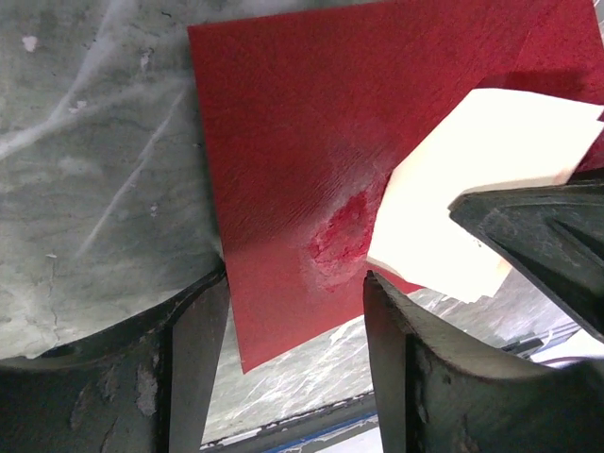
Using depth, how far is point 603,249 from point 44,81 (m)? Around 0.182 meters.
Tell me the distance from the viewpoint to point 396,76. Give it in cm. Estimated at 11.6 centimeters.
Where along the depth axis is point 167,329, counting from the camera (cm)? I'd say 9.0 centimeters.
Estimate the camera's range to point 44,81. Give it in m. Depth: 0.082 meters.
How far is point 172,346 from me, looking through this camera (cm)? About 9.1 centimeters.
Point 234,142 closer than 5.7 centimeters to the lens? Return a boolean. false
